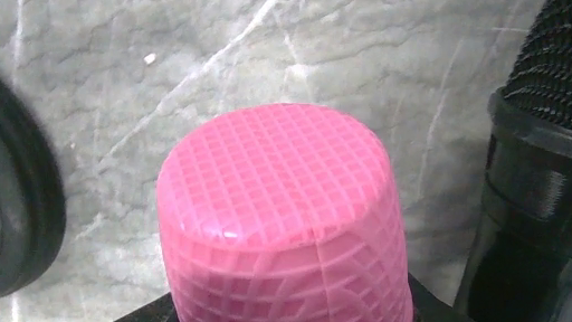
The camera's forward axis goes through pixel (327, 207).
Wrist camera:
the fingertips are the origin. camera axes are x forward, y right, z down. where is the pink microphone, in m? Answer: (-0.070, -0.001, -0.012)
